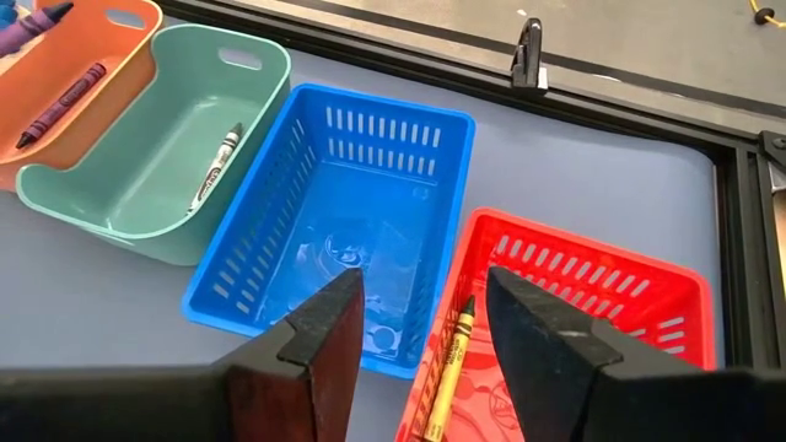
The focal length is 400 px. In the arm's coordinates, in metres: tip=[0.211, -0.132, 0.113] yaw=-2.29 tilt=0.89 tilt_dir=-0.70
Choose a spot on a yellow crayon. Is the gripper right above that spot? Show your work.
Yellow crayon: at (448, 367)
Going straight down, the gripper lands at: (422, 345)
Error right in the image ~ 0.016 m
Error up in the image ~ -0.001 m
Image right, in the arm's axes = (cos(yaw), sin(yaw)) = (cos(-2.29), sin(-2.29)) = (-0.659, -0.752)
Image up, in the arm's axes = (-sin(yaw), cos(yaw)) = (0.752, -0.659)
Move = error right * image right + error up * image up = 0.016 * (-0.659, -0.752) + (-0.001) * (0.752, -0.659) = (-0.011, -0.011) m
Goal = tip + move = (0.211, -0.132) + (-0.011, -0.011) = (0.200, -0.143) m
Distance to move = sqrt((-0.011)**2 + (-0.011)**2) = 0.016 m
Lined up (within 0.02 m)? 0.016 < 0.02, so yes
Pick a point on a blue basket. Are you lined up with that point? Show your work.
Blue basket: at (356, 210)
Going straight down, the gripper lands at: (422, 345)
Error right in the image ~ -0.037 m
Error up in the image ~ 0.100 m
Image right, in the arm's axes = (cos(yaw), sin(yaw)) = (cos(-2.29), sin(-2.29)) = (-0.659, -0.752)
Image up, in the arm's axes = (-sin(yaw), cos(yaw)) = (0.752, -0.659)
Move = error right * image right + error up * image up = -0.037 * (-0.659, -0.752) + 0.100 * (0.752, -0.659) = (0.100, -0.038) m
Goal = tip + move = (0.211, -0.132) + (0.100, -0.038) = (0.311, -0.170) m
Distance to move = sqrt(0.100**2 + (-0.038)**2) = 0.107 m
Lined up (within 0.02 m)? 0.107 >= 0.02, so no
